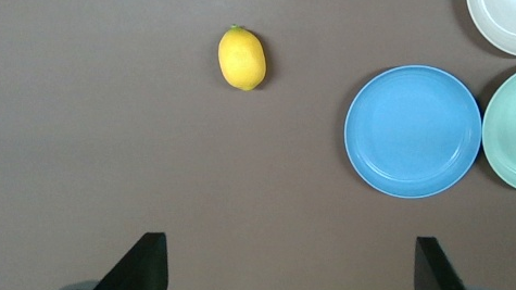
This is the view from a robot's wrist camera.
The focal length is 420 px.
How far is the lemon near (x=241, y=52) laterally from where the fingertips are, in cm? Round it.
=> left by 9 cm
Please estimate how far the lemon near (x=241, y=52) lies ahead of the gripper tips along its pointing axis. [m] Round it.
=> 0.40 m
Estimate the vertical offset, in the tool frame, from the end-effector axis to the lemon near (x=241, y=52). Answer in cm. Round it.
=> up by 9 cm
